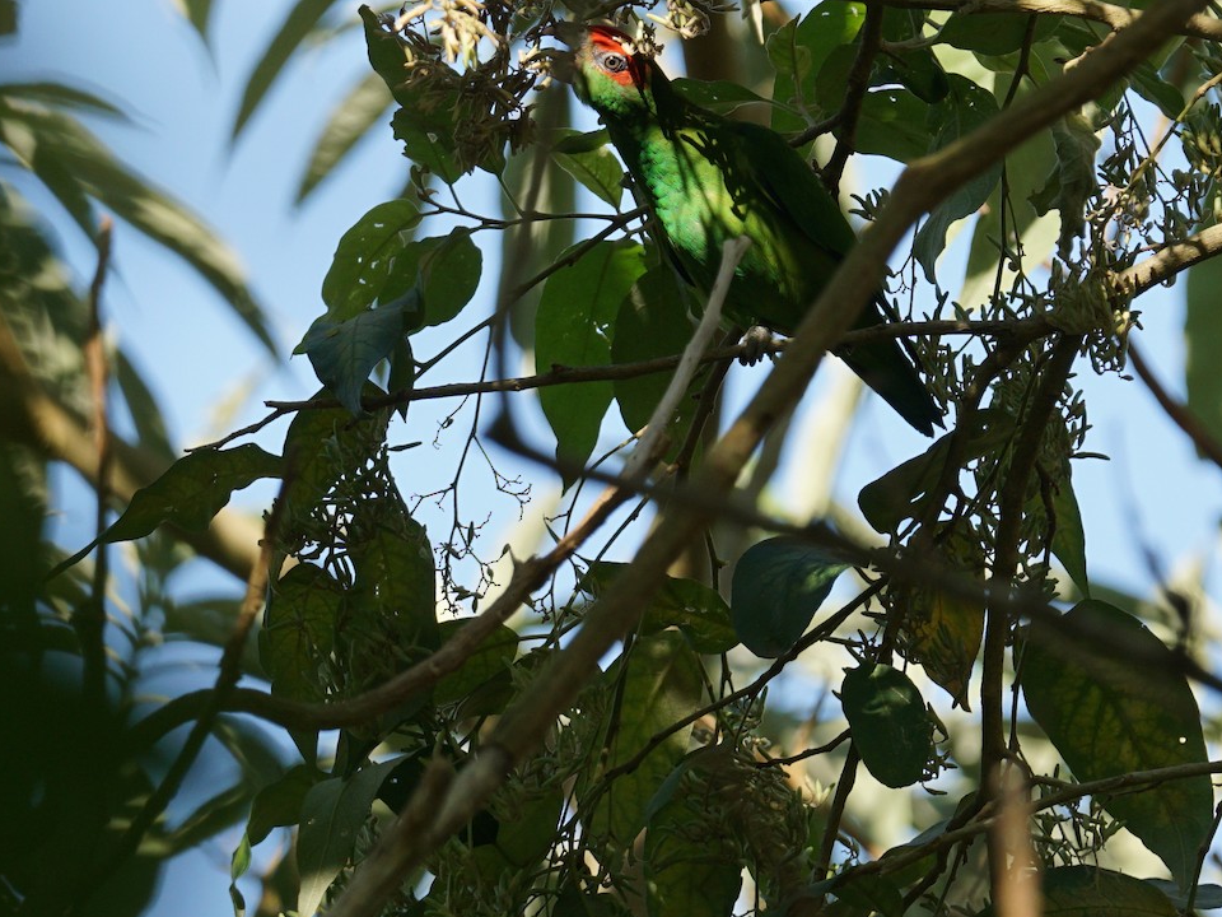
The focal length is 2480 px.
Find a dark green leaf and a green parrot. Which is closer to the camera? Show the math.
Dark green leaf: at (1122, 724), depth: about 60.5 cm
Green parrot: at (736, 201), depth: about 79.0 cm
Comparison: 60.5 < 79.0
Closer to the camera: dark green leaf
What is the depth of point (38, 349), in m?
0.402
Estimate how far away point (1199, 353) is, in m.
0.946
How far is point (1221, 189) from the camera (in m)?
0.600
